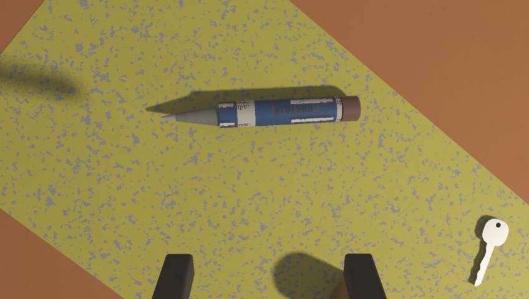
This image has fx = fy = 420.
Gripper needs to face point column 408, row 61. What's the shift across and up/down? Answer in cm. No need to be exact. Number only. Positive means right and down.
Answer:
(+10, -5)
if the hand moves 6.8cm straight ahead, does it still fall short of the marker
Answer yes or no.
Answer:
yes
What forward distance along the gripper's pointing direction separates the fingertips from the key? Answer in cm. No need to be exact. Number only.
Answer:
11
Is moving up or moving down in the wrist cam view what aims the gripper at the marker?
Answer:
up
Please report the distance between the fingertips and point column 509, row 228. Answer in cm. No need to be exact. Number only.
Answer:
23
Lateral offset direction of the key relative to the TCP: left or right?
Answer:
right
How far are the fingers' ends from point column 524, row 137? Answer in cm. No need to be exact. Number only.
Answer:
25
